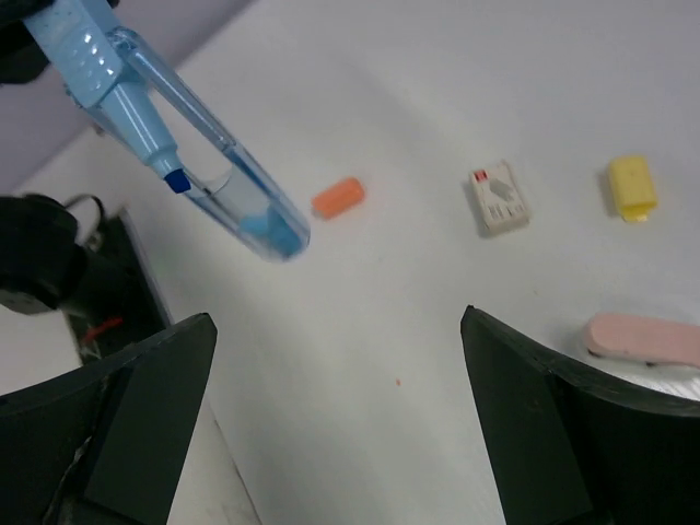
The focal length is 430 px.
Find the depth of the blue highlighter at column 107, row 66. About 0.108 m.
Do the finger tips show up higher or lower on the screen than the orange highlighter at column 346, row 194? Lower.
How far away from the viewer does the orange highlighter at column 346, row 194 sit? About 0.373 m.
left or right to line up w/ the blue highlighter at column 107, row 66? Left.
